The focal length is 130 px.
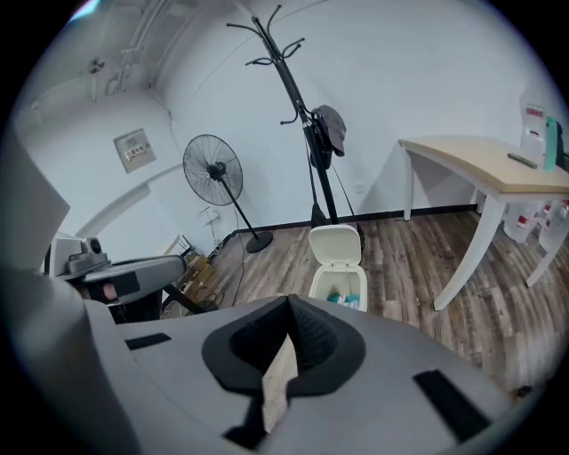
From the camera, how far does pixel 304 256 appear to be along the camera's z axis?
1.314m

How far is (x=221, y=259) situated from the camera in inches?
74.30

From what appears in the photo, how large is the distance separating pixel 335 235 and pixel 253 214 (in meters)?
1.656

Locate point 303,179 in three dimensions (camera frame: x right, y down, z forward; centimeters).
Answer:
(17.2, -52.4, 136.5)

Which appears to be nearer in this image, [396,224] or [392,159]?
[392,159]

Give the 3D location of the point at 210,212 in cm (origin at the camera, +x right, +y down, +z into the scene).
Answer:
(-126.2, -26.6, 204.4)

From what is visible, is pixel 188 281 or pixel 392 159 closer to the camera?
pixel 392 159

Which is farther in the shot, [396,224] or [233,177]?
[233,177]

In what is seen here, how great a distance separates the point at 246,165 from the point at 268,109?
0.670 m

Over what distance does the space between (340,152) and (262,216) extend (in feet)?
4.748

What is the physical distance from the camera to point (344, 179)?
47.61 inches

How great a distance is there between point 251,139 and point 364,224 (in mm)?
1516

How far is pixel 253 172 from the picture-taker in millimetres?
1529

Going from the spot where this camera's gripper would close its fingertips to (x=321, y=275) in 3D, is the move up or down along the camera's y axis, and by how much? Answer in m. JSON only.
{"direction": "down", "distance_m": 0.159}

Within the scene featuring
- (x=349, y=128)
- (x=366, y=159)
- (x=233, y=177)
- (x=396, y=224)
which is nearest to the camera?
(x=349, y=128)

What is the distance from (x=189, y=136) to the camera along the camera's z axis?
1.460m

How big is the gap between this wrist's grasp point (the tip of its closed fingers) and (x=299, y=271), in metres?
1.135

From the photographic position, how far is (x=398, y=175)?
3.186 feet

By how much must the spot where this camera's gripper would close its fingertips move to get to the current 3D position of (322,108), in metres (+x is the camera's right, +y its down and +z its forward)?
(0.190, -0.680, 0.451)

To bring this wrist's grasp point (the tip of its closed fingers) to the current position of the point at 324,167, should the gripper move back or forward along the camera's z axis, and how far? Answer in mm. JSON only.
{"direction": "forward", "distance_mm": 604}

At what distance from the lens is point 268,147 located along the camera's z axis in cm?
127.9

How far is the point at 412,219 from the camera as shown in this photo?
1.084m

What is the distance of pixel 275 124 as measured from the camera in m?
1.109

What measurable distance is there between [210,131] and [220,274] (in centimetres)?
182.2

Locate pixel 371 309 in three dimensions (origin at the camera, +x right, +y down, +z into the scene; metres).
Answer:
(0.520, 0.501, 0.688)

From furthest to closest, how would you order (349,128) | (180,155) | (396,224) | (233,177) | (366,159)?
(180,155) > (233,177) > (396,224) > (366,159) > (349,128)

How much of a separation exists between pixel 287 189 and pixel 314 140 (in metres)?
0.904
